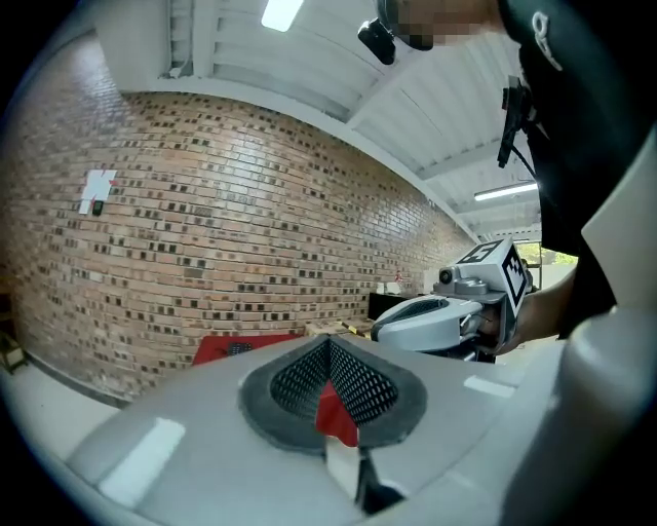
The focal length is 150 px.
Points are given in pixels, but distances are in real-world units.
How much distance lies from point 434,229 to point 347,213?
70.34 inches

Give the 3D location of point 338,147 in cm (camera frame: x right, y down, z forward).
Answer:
(8.9, -105.5, 128.2)

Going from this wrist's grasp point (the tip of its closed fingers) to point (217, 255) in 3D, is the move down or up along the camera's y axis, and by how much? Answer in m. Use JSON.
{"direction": "up", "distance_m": 0.074}

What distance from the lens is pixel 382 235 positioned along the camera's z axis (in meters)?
1.507

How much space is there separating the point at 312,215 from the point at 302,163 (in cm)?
42.9

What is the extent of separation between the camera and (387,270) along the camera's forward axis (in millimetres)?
1523

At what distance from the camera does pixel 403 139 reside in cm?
160.9

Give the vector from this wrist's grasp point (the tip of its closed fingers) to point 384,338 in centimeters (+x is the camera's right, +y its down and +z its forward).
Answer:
(3.8, 1.2, 0.5)

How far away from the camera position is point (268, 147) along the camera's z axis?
0.958 meters

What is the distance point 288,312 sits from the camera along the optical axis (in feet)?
3.300

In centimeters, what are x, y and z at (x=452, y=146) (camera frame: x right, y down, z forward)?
(170.0, -155.3, 151.3)

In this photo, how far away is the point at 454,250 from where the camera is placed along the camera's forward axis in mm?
2688

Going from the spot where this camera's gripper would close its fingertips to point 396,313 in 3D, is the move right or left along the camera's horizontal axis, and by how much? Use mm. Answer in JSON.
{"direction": "right", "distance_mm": 60}

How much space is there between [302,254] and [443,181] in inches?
116.82

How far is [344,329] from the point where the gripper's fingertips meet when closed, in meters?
1.015

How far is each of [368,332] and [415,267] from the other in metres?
1.222

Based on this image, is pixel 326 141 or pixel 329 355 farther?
pixel 326 141

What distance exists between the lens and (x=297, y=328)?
1026 millimetres

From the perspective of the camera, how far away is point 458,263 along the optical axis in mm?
166

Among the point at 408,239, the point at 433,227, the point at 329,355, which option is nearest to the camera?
the point at 329,355

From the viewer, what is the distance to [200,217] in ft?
2.464

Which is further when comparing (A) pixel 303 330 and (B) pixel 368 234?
(B) pixel 368 234

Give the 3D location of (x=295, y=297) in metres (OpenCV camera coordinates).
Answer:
(-0.232, 0.266, 1.035)

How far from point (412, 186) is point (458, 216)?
2.272 metres

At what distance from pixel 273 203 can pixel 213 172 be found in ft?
1.499

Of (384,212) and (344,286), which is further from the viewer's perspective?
(384,212)

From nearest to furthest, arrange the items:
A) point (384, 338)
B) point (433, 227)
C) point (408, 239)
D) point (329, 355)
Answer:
1. point (329, 355)
2. point (384, 338)
3. point (408, 239)
4. point (433, 227)
